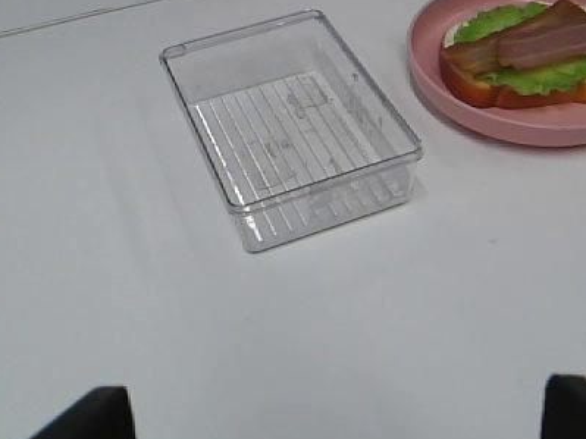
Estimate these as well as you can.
* **the plate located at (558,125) ahead of fingertips along the gripper's pointing direction (centimetres):** 41
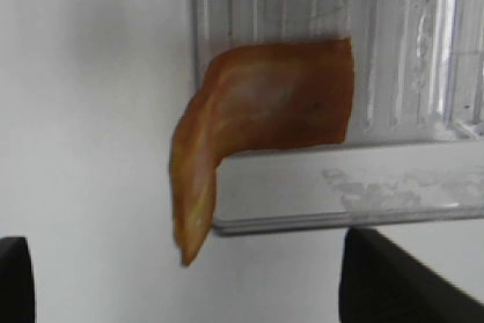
* **the slice ahead of fingertips along the gripper's pointing direction (centimetres):** 11
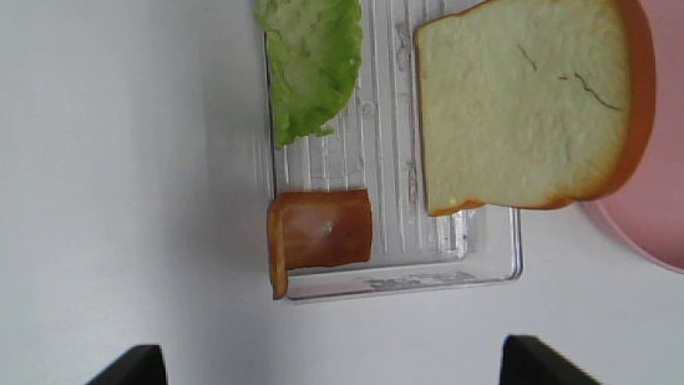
* **the plate located at (670,212) ahead of fingertips along the gripper's pointing direction (centimetres):** 28
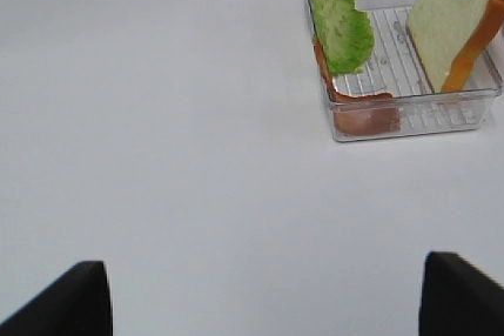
* **the slice located at (459,8) ahead of fingertips along the gripper's pointing direction (centimetres):** 37
